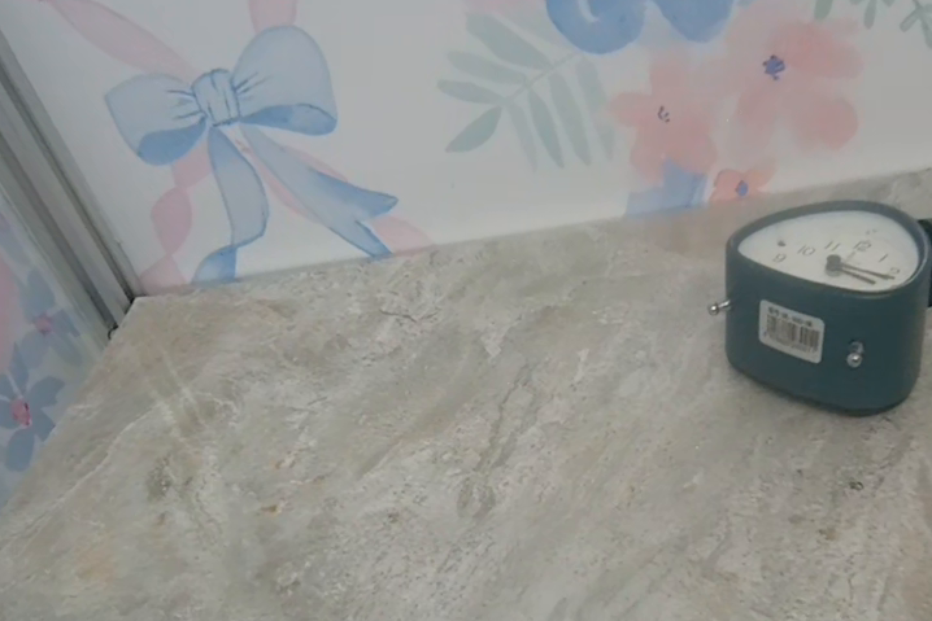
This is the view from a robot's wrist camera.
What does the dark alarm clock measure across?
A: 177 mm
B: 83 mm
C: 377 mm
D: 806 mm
B
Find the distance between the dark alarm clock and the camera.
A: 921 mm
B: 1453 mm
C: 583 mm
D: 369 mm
D
